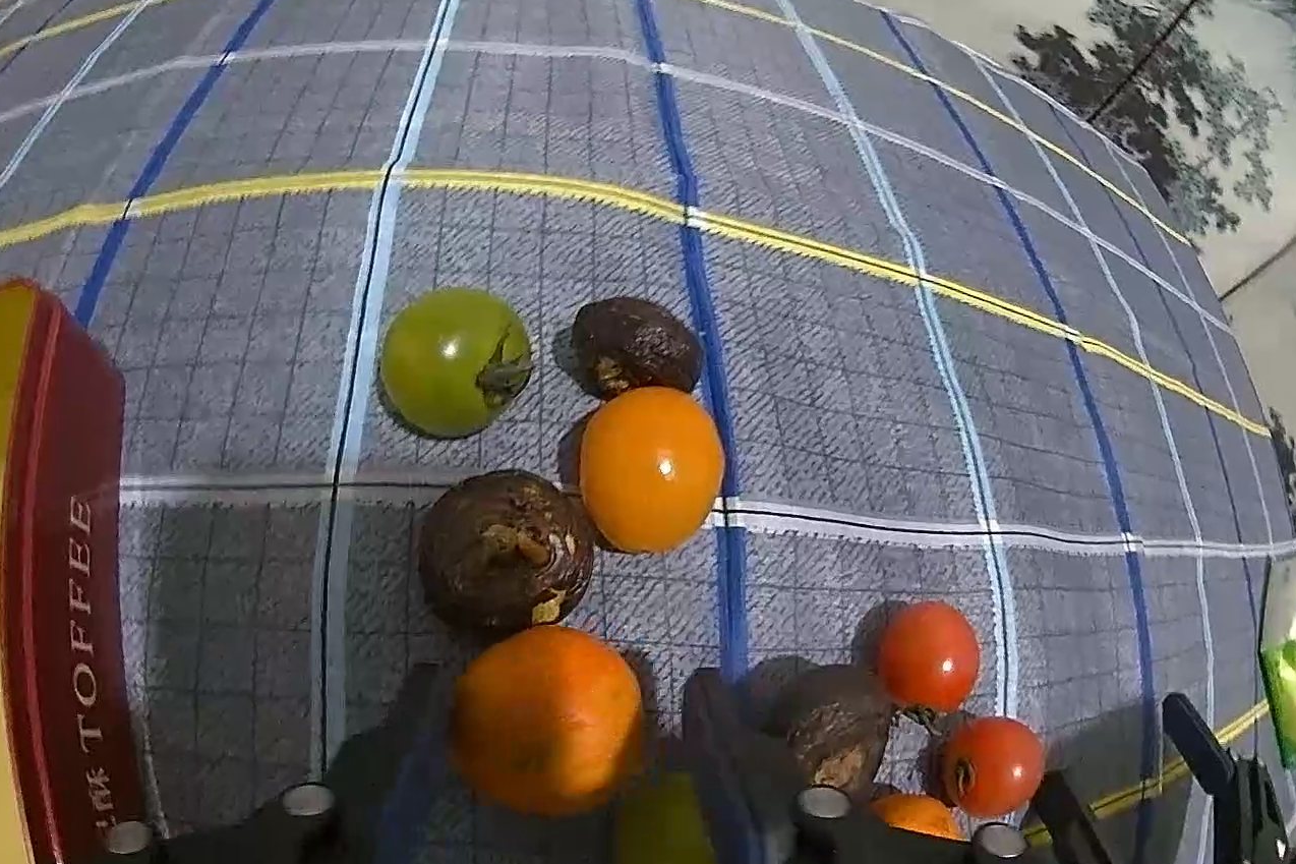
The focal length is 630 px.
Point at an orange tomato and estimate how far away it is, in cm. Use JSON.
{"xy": [652, 451], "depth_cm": 13.7}
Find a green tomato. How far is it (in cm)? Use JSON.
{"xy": [455, 363], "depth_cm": 13.7}
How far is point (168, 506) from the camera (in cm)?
14.5
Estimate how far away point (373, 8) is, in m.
0.23
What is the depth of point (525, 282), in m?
0.18
